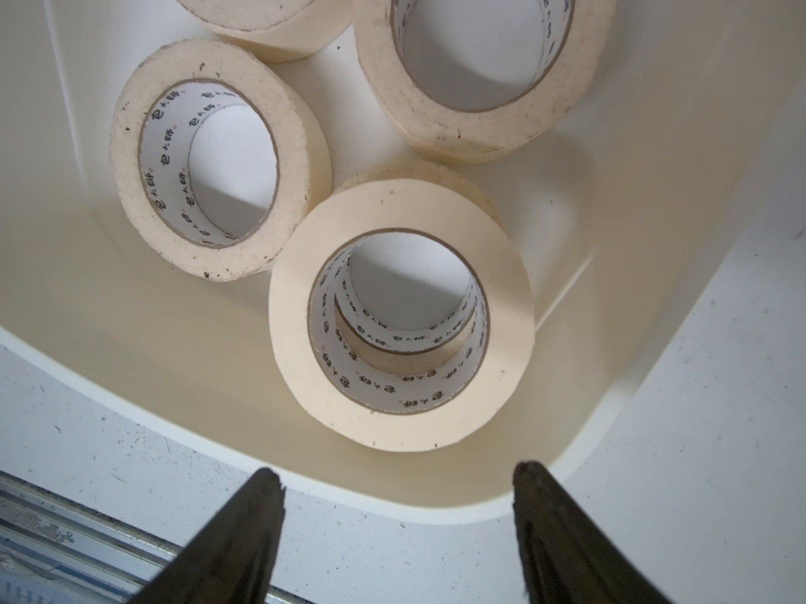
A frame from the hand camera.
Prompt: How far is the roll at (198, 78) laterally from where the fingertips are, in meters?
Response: 0.098 to the left

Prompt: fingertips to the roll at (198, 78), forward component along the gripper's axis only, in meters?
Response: 0.136

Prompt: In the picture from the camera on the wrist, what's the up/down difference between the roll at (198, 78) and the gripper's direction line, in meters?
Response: 0.104 up

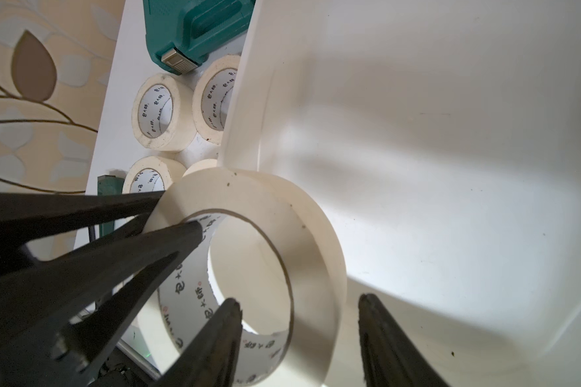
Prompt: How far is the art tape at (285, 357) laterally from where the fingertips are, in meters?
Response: 0.004 to the left

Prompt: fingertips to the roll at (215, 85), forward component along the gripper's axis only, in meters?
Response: 0.274

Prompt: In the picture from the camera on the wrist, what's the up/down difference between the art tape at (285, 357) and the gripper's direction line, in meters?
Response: 0.021 down

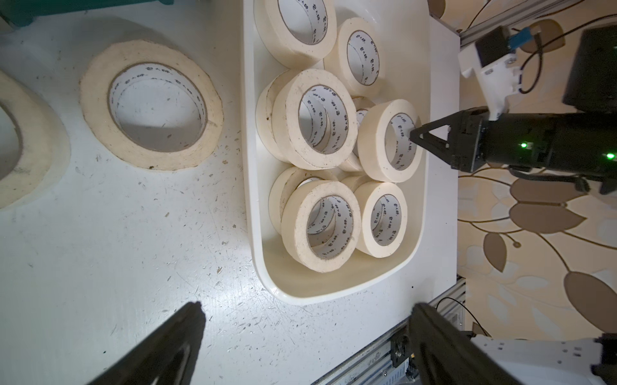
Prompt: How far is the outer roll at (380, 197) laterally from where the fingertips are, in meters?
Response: 0.115 to the right

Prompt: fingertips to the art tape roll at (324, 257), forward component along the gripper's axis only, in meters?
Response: 0.153

